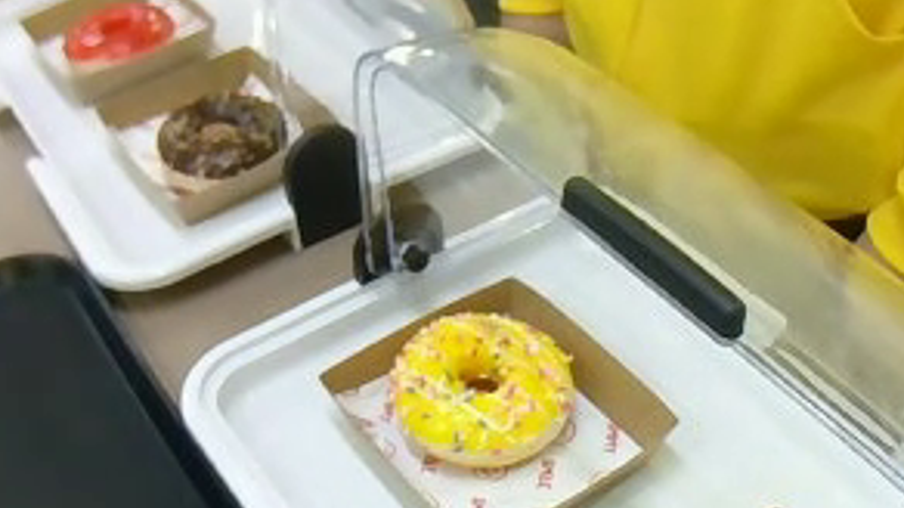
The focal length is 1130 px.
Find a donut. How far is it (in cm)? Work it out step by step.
Position in the image: (478, 391)
Edges: (391, 390), (574, 390)
Size in the image = 574 - 391 = 183 px
Actual size: about 9.5 cm
Distance from the camera = focal length * actual size / size in the image = 1130 * 9.5 / 183 = 58.7 cm
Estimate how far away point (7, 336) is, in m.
0.675
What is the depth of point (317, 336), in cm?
65.1
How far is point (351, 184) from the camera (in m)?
0.696
